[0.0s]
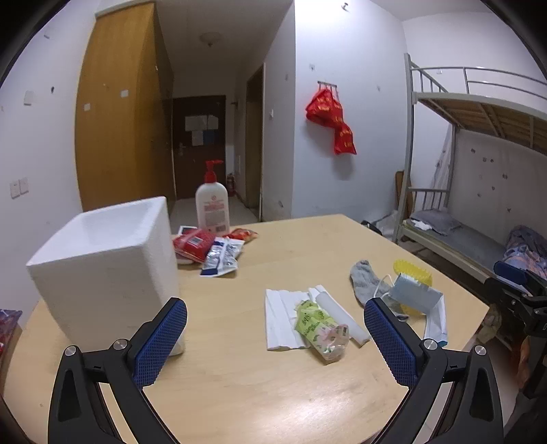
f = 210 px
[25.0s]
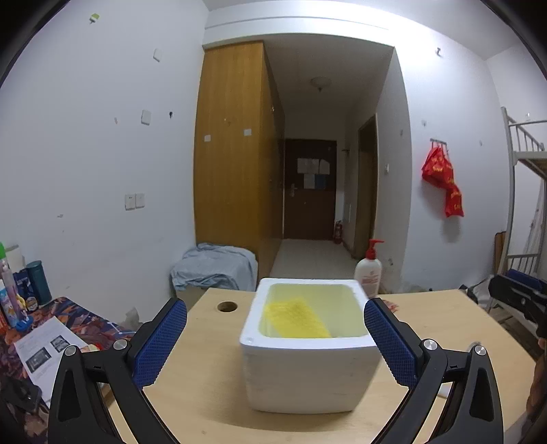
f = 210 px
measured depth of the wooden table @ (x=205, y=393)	11 inches
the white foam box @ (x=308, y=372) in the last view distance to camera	8 inches
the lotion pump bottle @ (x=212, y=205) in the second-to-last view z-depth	19 inches
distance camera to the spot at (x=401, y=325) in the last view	3 inches
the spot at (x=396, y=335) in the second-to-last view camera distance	3 inches
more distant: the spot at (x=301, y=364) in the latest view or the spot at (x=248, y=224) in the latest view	the spot at (x=248, y=224) in the latest view
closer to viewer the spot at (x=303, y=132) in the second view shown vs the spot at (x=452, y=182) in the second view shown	the spot at (x=452, y=182) in the second view shown
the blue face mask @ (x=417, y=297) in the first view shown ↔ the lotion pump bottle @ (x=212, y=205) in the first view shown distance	19 inches
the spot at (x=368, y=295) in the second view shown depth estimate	21 inches
